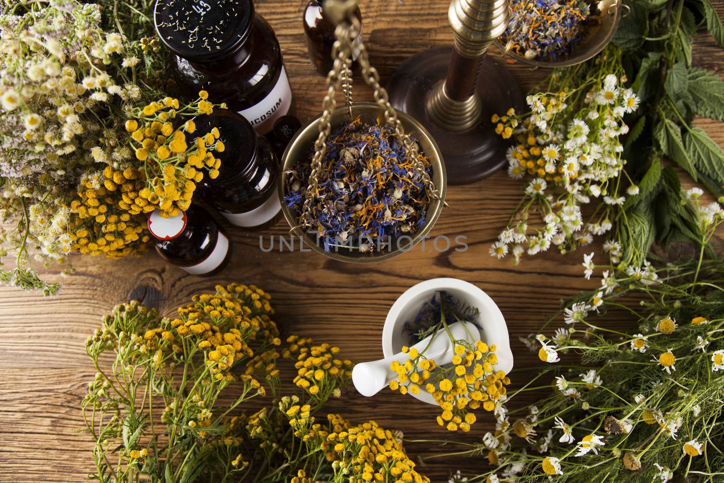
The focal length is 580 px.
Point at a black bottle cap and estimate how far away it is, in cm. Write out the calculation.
Position in the image: (231, 141)
Opposite edges: (218, 108), (240, 173)
Size in pixels = √((240 − 218)² + (173 − 108)²) = 69 px
Physical size ≈ 5.2 cm
Depth = focal length × physical size / size in pixels = 580 × 5.2 / 69 = 43.7 cm
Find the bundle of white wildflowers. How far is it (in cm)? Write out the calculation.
Position in the image: (567, 162)
Opposite edges: (538, 252), (604, 61)
Size in pixels = √((604 − 538)² + (252 − 61)²) = 202 px
Physical size ≈ 18.4 cm
Depth = focal length × physical size / size in pixels = 580 × 18.4 / 202 = 52.8 cm
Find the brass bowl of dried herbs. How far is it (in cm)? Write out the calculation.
Position in the image: (363, 186)
Opposite edges: (283, 167), (442, 205)
Size in pixels = √((442 − 283)² + (205 − 167)²) = 163 px
Physical size ≈ 13.1 cm
Depth = focal length × physical size / size in pixels = 580 × 13.1 / 163 = 46.6 cm
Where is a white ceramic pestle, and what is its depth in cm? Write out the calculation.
Position in the image: (436, 351)
Opposite edges: (354, 384), (476, 328)
Size in pixels = √((476 − 354)² + (384 − 328)²) = 134 px
Physical size ≈ 10.3 cm
Depth = focal length × physical size / size in pixels = 580 × 10.3 / 134 = 44.6 cm
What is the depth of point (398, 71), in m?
0.560
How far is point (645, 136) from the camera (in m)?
0.541
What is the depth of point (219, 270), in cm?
54.6
